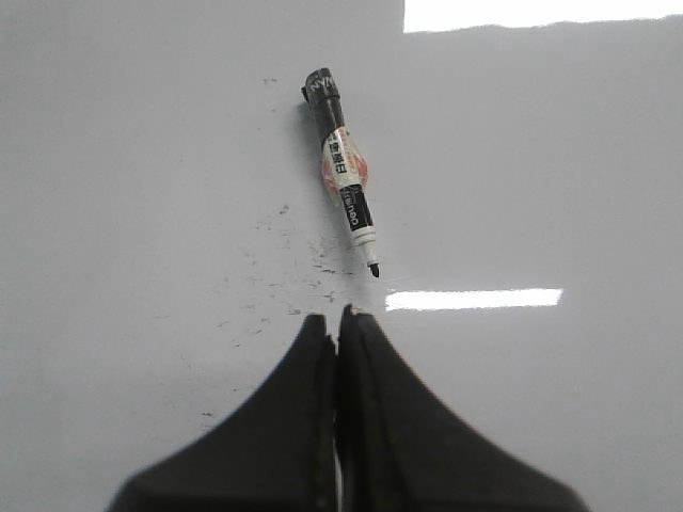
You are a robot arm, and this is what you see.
- the surface at (235, 52) range from camera: 36.9 centimetres
- farther from lens, the surface at (334, 479) or the uncapped black marker at (342, 171): The uncapped black marker at (342, 171)
- the surface at (358, 251) depth: 34.0 centimetres
- the whiteboard at (129, 160) depth (from camera): 35.6 centimetres
- the surface at (186, 353) camera depth: 33.0 centimetres
- lens-to-surface at (442, 470) distance: 6.3 centimetres
- camera-to-surface at (21, 434) distance: 32.4 centimetres
- the surface at (124, 228) distance to camera: 34.8 centimetres
